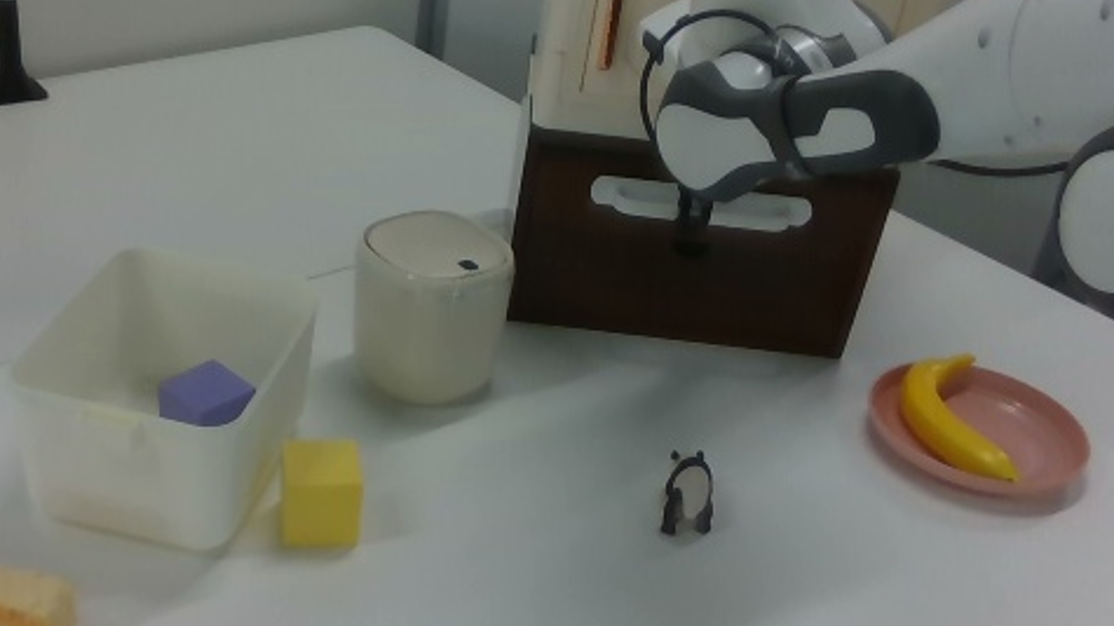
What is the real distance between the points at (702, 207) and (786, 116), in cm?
30.8
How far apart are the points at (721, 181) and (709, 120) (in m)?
0.047
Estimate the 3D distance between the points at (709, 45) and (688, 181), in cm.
12.7
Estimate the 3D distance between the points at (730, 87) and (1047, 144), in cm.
23.3
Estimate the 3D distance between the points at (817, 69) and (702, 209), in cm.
24.1
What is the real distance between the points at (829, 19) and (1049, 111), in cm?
25.9
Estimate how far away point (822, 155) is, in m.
0.912
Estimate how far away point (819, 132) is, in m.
0.901
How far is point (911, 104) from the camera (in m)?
0.839
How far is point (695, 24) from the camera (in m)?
1.088
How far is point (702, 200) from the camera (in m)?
1.227
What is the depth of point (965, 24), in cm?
82.2
